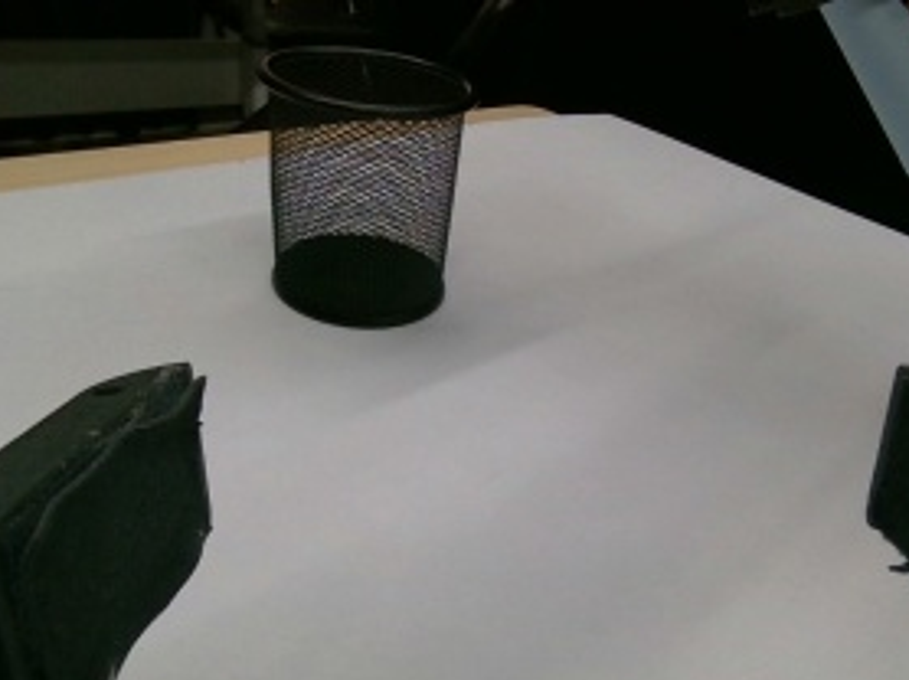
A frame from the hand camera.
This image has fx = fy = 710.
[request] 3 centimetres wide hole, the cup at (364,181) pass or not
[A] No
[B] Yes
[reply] A
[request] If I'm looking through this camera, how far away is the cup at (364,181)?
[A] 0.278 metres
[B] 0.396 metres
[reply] A
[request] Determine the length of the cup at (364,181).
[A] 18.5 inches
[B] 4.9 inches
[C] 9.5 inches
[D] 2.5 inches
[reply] B
